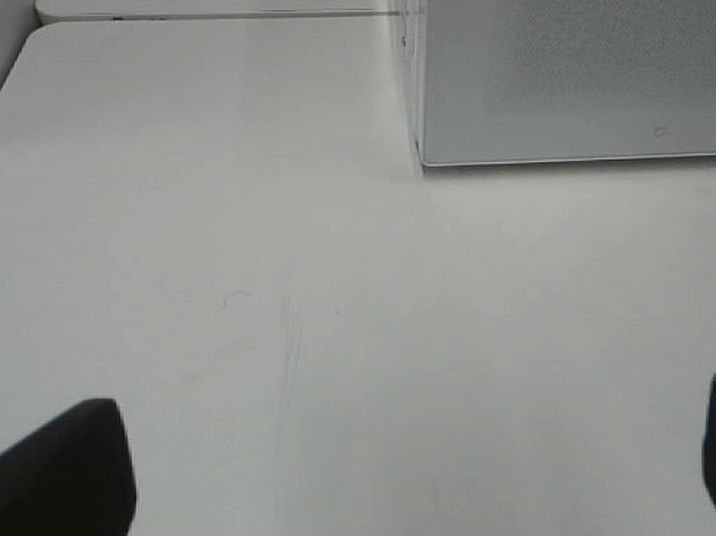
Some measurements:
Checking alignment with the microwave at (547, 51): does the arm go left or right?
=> right
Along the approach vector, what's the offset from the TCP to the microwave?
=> 388 mm
